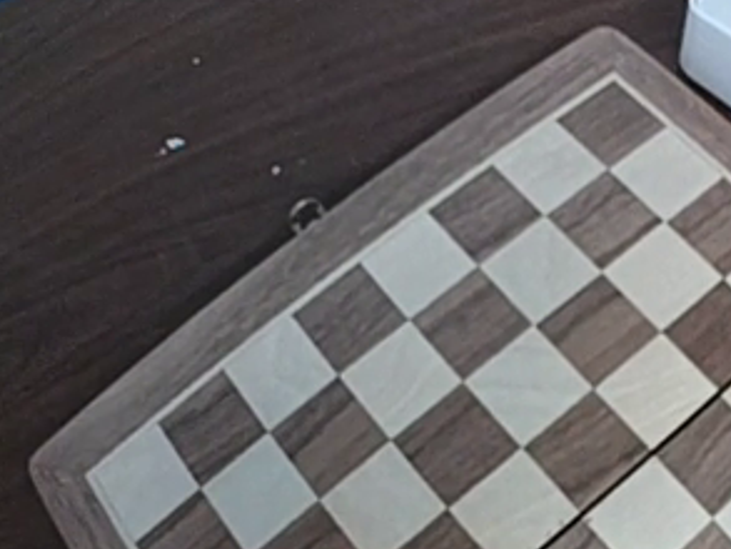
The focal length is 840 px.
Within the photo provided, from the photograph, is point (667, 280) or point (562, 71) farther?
point (562, 71)

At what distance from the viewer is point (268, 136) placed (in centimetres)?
36.9

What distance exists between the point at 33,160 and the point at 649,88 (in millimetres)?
287

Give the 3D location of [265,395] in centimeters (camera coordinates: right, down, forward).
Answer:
(-3.5, 4.1, 28.8)

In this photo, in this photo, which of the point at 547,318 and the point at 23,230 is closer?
the point at 547,318

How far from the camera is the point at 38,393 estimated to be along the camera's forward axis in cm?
33.9

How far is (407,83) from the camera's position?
36.7cm

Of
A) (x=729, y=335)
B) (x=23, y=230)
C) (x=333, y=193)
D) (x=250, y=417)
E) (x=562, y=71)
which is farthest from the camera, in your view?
(x=23, y=230)

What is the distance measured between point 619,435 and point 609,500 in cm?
2.2

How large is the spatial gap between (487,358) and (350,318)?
1.99 inches

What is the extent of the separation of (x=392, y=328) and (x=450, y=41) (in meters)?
0.152

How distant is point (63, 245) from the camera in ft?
1.210

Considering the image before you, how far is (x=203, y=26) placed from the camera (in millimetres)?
411

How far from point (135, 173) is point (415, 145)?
129 mm

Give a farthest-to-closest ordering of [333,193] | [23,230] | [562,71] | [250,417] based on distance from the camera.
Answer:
[23,230], [333,193], [562,71], [250,417]

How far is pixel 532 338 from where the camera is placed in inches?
10.88

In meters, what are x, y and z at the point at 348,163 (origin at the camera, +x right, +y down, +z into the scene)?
(-0.008, -0.046, 0.354)

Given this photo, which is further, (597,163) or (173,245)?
(173,245)

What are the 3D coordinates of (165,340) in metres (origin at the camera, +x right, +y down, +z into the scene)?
(-0.074, 0.023, 0.307)

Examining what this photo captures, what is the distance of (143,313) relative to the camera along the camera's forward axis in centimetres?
34.3

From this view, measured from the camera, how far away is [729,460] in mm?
243

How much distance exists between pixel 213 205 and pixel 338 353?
0.106 m

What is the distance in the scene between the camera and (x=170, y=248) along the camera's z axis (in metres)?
0.354
